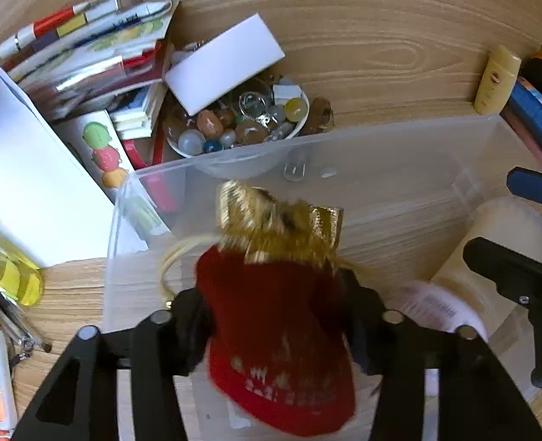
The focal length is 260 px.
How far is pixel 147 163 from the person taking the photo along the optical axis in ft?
0.486

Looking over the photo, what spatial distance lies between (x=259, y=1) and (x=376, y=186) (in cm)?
17.3

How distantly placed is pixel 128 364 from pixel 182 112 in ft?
0.500

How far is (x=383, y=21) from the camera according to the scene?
176 millimetres

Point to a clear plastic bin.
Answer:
(364,146)

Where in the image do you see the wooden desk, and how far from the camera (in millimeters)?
(364, 30), 184 millimeters

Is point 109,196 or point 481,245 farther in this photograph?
point 109,196

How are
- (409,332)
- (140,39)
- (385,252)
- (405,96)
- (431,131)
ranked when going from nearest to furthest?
(409,332)
(140,39)
(431,131)
(385,252)
(405,96)

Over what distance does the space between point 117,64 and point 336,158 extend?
0.123m

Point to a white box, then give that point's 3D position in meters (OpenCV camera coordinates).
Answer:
(227, 62), at (-0.027, -0.093, 0.135)

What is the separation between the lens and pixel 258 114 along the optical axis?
0.162 m

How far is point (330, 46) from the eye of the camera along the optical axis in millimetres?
197

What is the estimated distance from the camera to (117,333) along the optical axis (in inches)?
2.98

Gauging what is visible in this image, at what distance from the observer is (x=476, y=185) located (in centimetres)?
16.9

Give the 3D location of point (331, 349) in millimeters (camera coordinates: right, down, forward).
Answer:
(21, 47, 84)

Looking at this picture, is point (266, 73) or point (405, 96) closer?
point (266, 73)

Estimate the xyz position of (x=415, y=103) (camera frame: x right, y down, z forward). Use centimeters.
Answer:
(17.2, -13.6, 25.7)

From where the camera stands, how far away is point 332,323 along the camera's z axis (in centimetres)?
8.9

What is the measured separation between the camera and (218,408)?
12.6 centimetres

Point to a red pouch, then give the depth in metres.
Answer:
[278, 330], 0.084 metres

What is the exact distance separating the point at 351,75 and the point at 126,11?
21.1 centimetres
